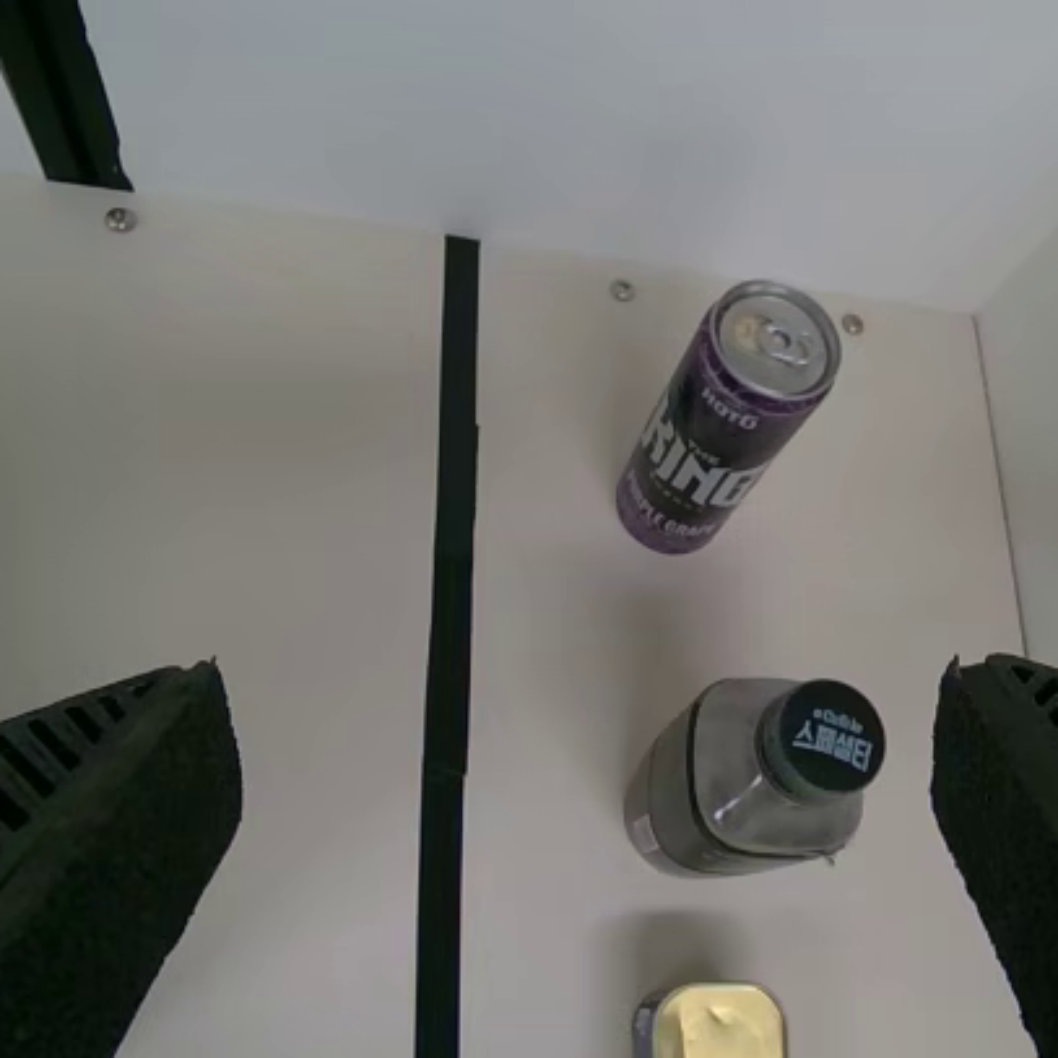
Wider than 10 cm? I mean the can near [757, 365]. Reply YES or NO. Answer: NO.
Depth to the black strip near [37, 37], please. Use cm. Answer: 43.0 cm.
